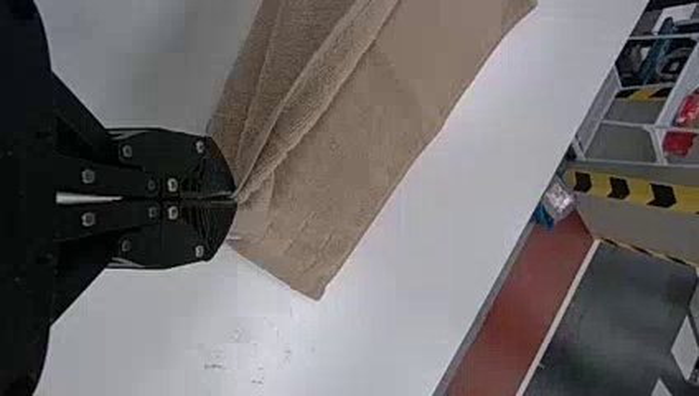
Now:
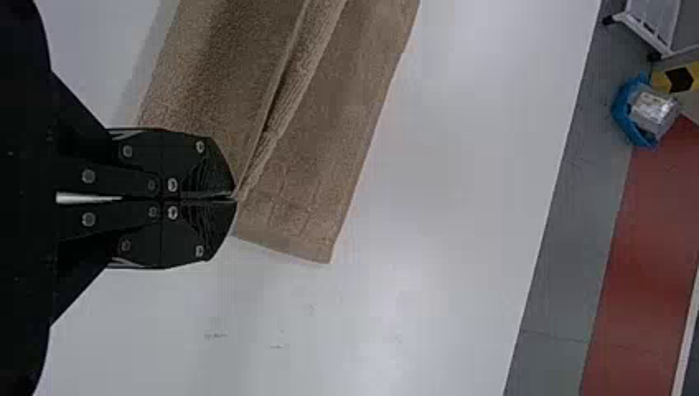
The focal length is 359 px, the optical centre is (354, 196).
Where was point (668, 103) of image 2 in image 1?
[569, 198]
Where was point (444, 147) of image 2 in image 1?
[431, 238]
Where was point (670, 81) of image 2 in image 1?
[576, 180]
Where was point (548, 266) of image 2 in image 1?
hidden
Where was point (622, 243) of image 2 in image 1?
[503, 300]
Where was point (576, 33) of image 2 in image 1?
[545, 169]
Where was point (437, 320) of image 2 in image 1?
[382, 374]
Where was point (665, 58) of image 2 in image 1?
[578, 161]
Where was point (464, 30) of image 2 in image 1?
[474, 149]
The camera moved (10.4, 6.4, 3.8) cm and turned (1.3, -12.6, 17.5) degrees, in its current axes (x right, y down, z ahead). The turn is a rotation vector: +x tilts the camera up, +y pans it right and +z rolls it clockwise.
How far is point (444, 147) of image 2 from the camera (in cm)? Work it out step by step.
Same point in image 1: (431, 238)
Lens distortion: small
Without the rotation = (431, 238) rotated by (-1.3, 12.6, -17.5) degrees = (530, 210)
Parallax in x = 530 − 444 = 86 px
Pixels from centre = 530 − 354 = 176 px
Depth = (focal length × move right − pixels from centre × move ahead) ÷ parallax = (359 × 10.4 − 176 × 3.8) ÷ 86 = (3733.6 − 668.8) ÷ 86 = 3064.8 ÷ 86 = 35.6 cm
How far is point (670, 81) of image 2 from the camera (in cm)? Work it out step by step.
Same point in image 1: (576, 180)
Lens distortion: small
Without the rotation = (576, 180) rotated by (-1.3, 12.6, -17.5) degrees = (684, 95)
Parallax in x = 684 − 670 = 14 px
Pixels from centre = 684 − 354 = 330 px
Depth = (focal length × move right − pixels from centre × move ahead) ÷ parallax = (359 × 10.4 − 330 × 3.8) ÷ 14 = (3733.6 − 1254) ÷ 14 = 2479.6 ÷ 14 = 177.1 cm
